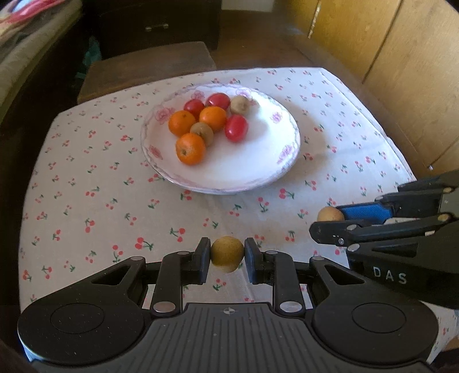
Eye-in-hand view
compared to the cherry-print cloth at pixel (97, 206), the tomato at pixel (236, 127) is more to the right in this shot.
Toward the tomato at pixel (236, 127), the cherry-print cloth at pixel (97, 206) must move in the image in this vertical direction: up.
In the photo, the orange at pixel (180, 121) appears, relative to the cherry-print cloth at pixel (97, 206), more to the right.
Along the image's vertical axis, the orange at pixel (180, 121) is displaced from the cherry-print cloth at pixel (97, 206) in this direction: up.
Which way the white floral plate at pixel (231, 169) moves to reach the cherry-print cloth at pixel (97, 206), left or right in the image: left.
